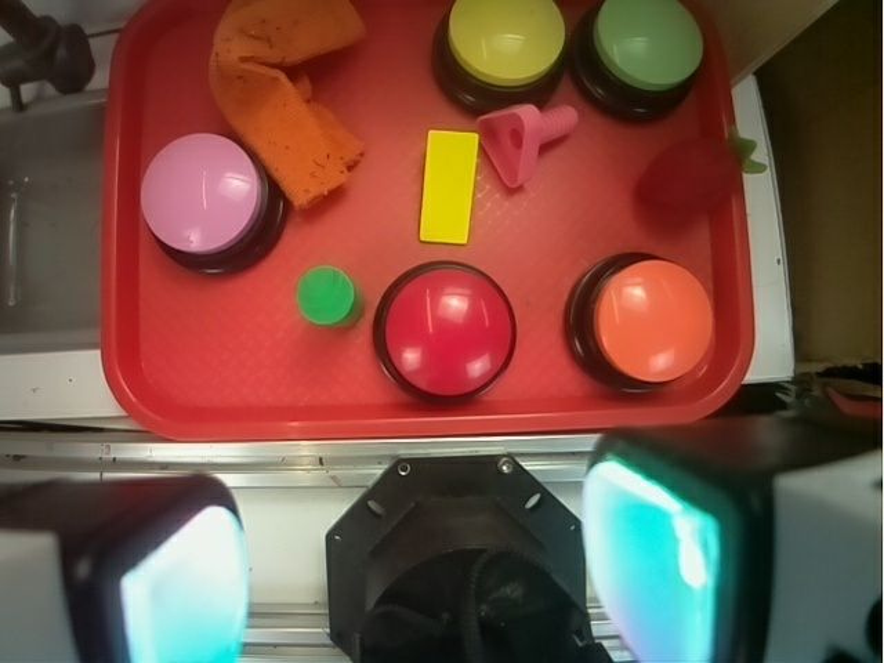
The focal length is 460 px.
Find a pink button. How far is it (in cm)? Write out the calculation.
Location: (200, 185)
Edge pixels: (186, 251), (215, 135)
Size in pixels = sqrt((215 - 186)**2 + (251 - 135)**2) = 120 px
Real size ~ 6.8 cm
Depth = focal length * real size / size in pixels = 460 * 6.8 / 120 = 26.1 cm
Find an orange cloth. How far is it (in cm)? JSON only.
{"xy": [265, 37], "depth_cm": 24.5}
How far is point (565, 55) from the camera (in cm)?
28.9
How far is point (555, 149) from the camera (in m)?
0.290
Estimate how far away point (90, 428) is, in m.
0.280
